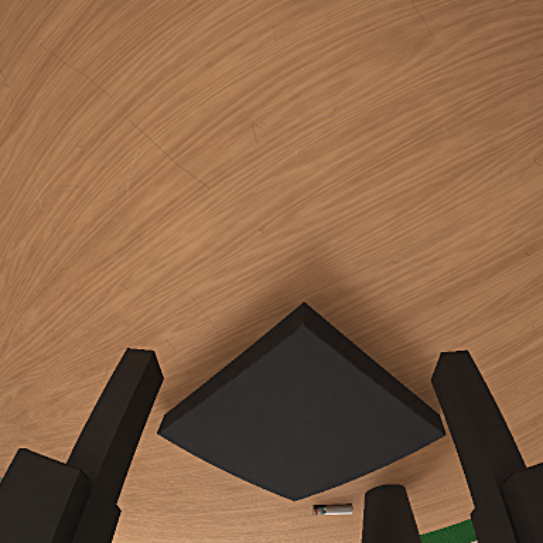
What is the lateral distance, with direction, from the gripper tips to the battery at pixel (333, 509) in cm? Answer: Looks like 4.9 cm right.
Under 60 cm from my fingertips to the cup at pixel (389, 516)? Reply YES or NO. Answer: YES
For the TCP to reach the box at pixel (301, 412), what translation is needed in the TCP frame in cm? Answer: To get to the box at pixel (301, 412): 0.4 cm right, 11.9 cm down and 7.2 cm forward.
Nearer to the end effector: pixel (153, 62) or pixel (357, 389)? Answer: Closer one's pixel (357, 389).
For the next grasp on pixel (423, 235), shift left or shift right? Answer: Right, no doubt.
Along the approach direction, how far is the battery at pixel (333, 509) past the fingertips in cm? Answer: The battery at pixel (333, 509): 7.8 cm.
